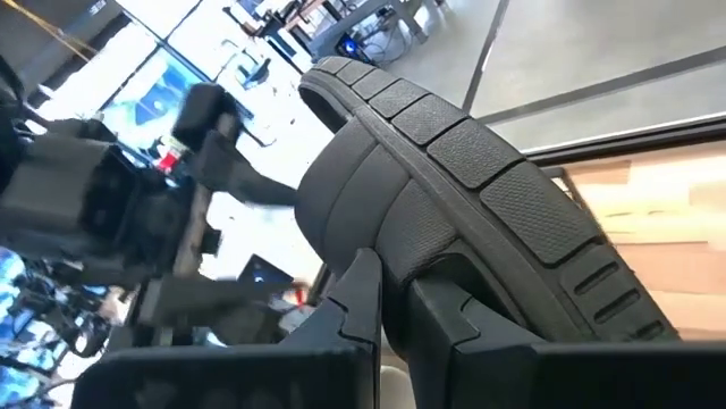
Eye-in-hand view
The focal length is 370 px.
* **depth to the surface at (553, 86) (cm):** 208.3
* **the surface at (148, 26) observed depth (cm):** 325.6
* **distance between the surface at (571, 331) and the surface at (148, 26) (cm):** 405.5
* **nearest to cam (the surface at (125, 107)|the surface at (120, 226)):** surface at (120, 226)
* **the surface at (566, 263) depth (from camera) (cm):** 8.2
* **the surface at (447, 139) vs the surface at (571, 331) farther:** surface at (447, 139)
